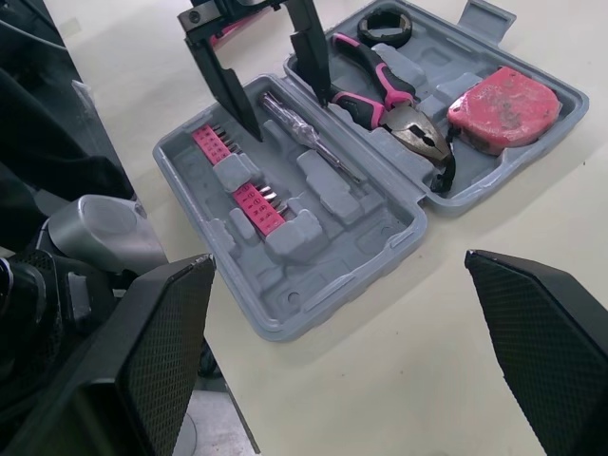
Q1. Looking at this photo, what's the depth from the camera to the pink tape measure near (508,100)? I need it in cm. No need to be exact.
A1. 24 cm

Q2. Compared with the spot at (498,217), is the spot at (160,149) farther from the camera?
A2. yep

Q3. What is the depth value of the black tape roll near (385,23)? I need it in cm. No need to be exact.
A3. 33 cm

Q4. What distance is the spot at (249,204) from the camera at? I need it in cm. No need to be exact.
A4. 26 cm

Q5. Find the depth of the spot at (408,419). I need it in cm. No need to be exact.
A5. 19 cm

